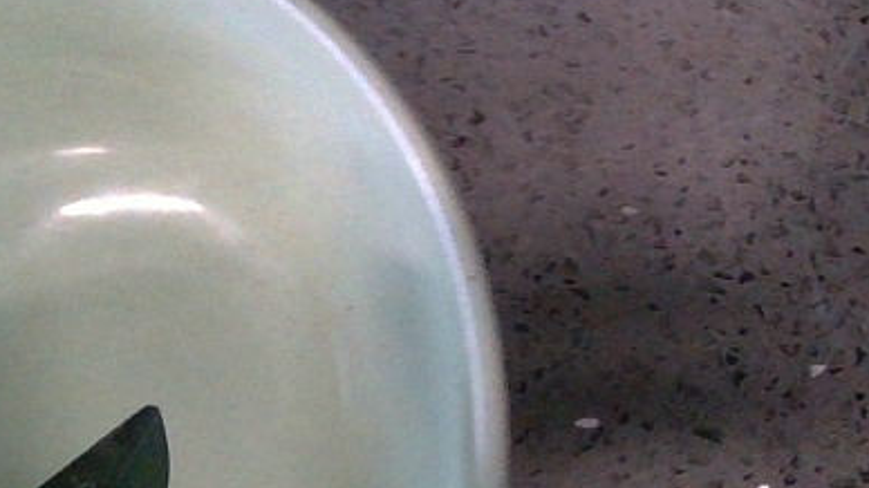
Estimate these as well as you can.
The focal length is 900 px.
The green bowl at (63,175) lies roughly 8.8 centimetres from the fingertips.
